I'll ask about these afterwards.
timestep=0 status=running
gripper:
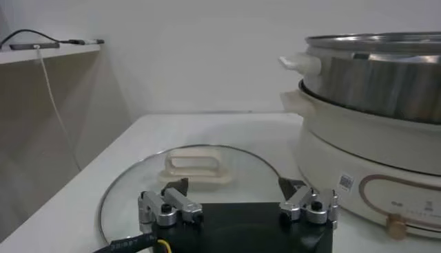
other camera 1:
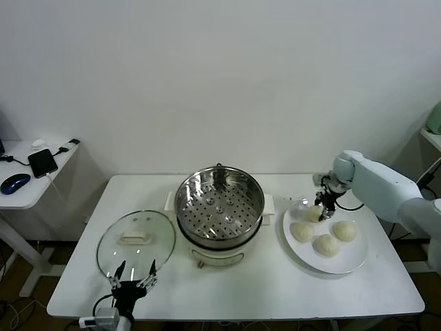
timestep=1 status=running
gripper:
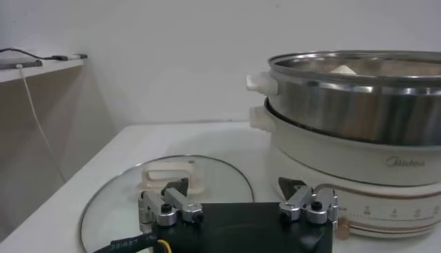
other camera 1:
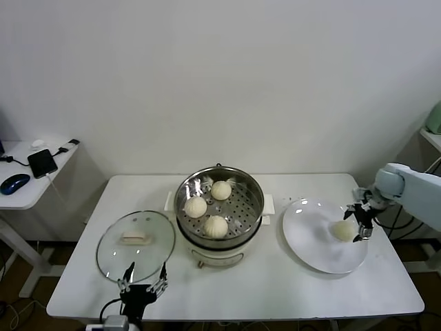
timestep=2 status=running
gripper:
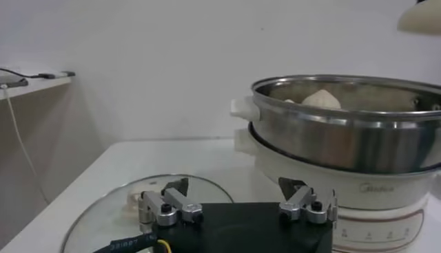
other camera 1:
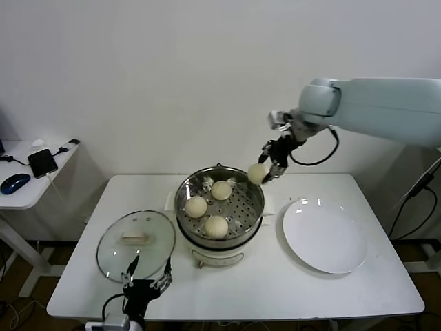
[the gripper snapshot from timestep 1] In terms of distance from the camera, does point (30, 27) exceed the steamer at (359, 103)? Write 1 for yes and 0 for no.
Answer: 1
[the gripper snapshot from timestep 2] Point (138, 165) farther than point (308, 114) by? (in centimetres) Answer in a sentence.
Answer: The distance from the camera to point (138, 165) minus the distance to point (308, 114) comes out to 31.8 cm.
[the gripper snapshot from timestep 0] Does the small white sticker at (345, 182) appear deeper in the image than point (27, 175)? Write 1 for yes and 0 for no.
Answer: 0
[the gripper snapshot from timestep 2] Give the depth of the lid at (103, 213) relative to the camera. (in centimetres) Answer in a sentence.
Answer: The lid at (103, 213) lies at roughly 41.1 cm from the camera.
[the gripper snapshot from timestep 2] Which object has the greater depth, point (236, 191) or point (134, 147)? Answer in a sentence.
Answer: Seen from the camera, of point (236, 191) and point (134, 147) the further one is point (134, 147).
